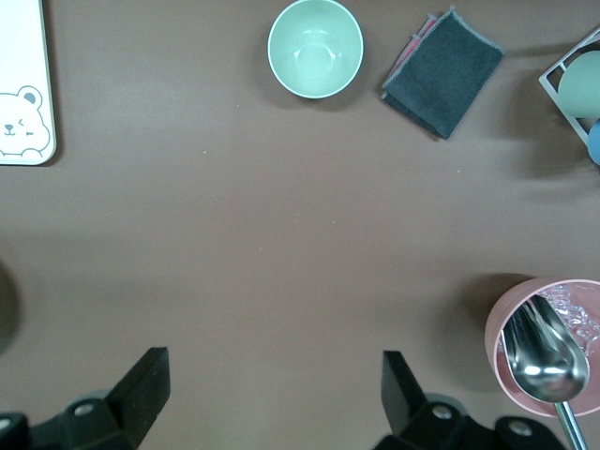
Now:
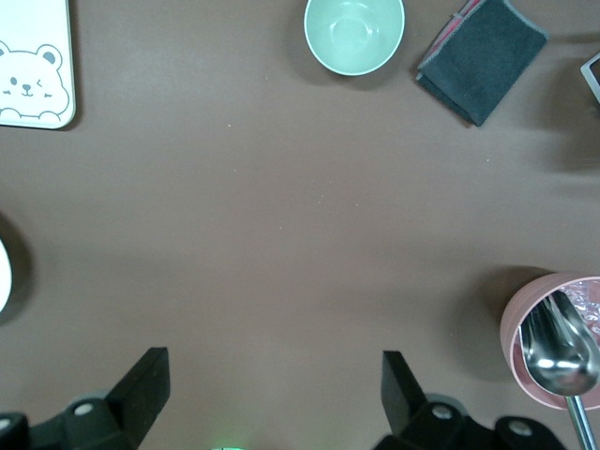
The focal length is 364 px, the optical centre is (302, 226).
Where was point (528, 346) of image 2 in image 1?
[513, 353]
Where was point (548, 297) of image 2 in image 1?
[529, 302]
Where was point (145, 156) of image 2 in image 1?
[125, 186]
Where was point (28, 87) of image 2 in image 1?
[10, 127]
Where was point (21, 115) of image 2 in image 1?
[4, 154]
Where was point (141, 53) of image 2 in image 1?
[117, 89]
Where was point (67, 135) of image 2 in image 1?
[49, 170]
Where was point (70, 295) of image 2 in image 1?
[57, 327]
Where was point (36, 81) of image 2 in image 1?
[17, 120]
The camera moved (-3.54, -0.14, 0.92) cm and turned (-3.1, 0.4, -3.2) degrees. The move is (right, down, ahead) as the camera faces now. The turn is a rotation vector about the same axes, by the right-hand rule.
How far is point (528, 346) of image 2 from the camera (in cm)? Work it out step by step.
Match in image 1: (513, 353)
Lens distortion: small
Without the rotation = (513, 353) rotated by (3.1, -0.4, 3.2) degrees = (499, 342)
Shift in x = 499 - 528 = -29 px
Pixels from centre = 499 - 302 = 197 px
Depth = (focal length * move right - pixels from centre * move ahead) / shift = (364 * (-3.54) - 197 * 0.92) / (-29) = (-1288.56 - 181.24) / (-29) = -1469.8 / (-29) = 50.7 cm
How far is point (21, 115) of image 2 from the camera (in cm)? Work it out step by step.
Match in image 1: (4, 154)
Lens distortion: small
Without the rotation = (4, 154) rotated by (3.1, -0.4, 3.2) degrees = (1, 116)
Shift in x = 1 - 21 = -20 px
Pixels from centre = 1 - 302 = -301 px
Depth = (focal length * move right - pixels from centre * move ahead) / shift = (364 * (-3.54) - (-301) * 0.92) / (-20) = (-1288.56 - (-276.92)) / (-20) = -1011.64 / (-20) = 50.6 cm
